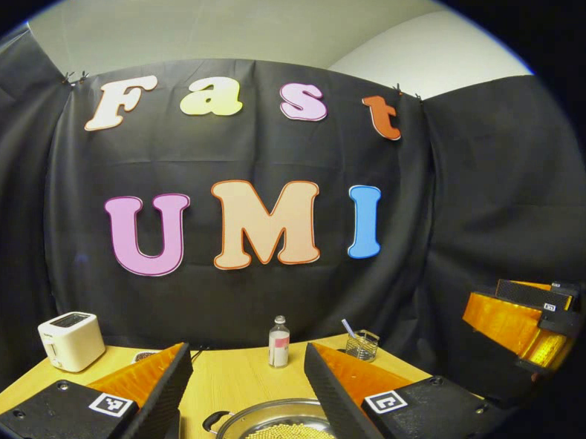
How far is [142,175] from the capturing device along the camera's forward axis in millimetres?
669

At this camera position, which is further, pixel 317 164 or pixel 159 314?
pixel 317 164

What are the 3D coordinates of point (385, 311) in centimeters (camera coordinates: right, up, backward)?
(39.2, -40.3, -85.4)

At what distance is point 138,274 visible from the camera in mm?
625

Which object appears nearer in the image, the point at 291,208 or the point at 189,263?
the point at 189,263

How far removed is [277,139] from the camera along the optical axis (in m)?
0.805

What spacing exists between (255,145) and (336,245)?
1.566 ft

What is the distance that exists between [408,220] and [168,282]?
917 mm

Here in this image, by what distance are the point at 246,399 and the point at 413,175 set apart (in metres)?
1.063

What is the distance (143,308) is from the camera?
0.617m

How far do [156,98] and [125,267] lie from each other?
0.749 metres

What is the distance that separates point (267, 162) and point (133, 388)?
0.785 meters

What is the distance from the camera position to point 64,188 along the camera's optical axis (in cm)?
57.7

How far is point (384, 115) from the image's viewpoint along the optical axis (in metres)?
0.954

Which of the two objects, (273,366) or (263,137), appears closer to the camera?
(273,366)

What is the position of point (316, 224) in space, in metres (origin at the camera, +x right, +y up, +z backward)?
(0.078, -0.017, -0.796)

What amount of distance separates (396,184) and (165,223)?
87.8 centimetres

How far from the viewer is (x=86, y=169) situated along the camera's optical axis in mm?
613

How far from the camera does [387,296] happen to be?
860 mm

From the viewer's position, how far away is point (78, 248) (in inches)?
22.59

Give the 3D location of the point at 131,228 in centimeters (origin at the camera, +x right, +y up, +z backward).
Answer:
(-51.6, -2.0, -63.8)

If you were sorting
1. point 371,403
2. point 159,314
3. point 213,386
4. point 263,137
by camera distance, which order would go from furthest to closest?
point 263,137, point 159,314, point 213,386, point 371,403

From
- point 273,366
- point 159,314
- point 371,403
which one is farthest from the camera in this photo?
point 159,314
